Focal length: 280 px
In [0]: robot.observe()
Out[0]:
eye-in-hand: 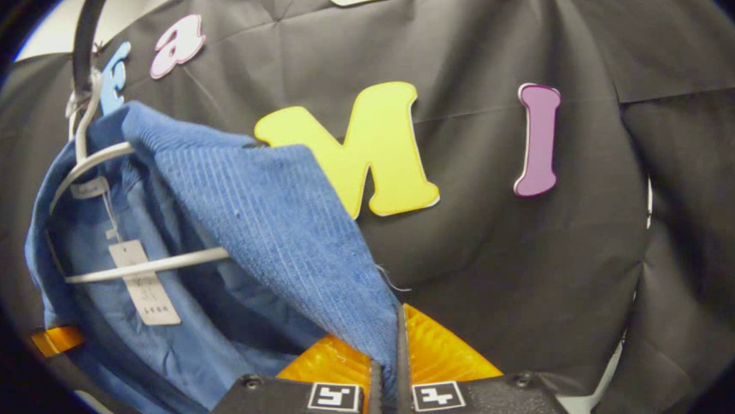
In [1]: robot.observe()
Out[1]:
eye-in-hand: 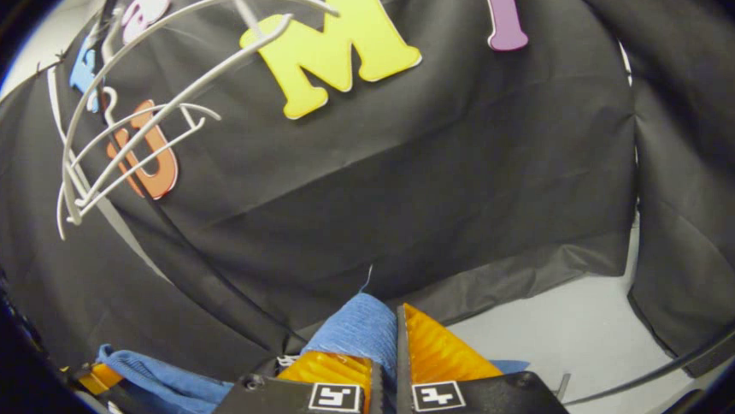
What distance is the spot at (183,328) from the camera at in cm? 74.6 cm
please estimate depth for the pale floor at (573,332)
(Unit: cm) 78.7 cm
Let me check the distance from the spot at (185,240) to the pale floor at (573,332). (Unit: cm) 143.6 cm
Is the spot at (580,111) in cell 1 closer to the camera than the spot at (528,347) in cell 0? Yes
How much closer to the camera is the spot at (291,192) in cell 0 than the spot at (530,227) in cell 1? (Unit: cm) 78.7 cm
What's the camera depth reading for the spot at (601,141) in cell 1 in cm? 60.0 cm
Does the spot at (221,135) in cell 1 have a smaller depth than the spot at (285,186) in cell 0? No
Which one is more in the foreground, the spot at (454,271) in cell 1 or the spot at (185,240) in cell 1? The spot at (185,240) in cell 1
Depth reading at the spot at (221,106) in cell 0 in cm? 53.3 cm
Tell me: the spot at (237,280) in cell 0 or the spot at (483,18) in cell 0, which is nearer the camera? The spot at (237,280) in cell 0
